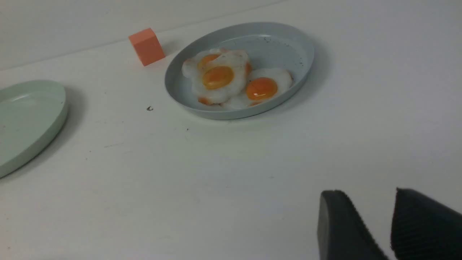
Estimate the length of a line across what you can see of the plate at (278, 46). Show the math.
True span: about 18.5 cm
Edge pixels: (167, 91), (314, 51)
Span in the image = sqrt((314 - 167)^2 + (91 - 51)^2) = 152 px
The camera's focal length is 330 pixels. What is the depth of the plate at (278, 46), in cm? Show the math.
Depth = focal length * true span / span in the image = 330 * 18.5 / 152 = 40.2 cm
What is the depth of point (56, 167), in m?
0.368
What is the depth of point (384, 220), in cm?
24.2
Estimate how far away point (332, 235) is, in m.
0.087
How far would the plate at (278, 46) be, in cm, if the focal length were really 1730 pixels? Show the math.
Depth = focal length * true span / span in the image = 1730 * 18.5 / 152 = 210.6 cm
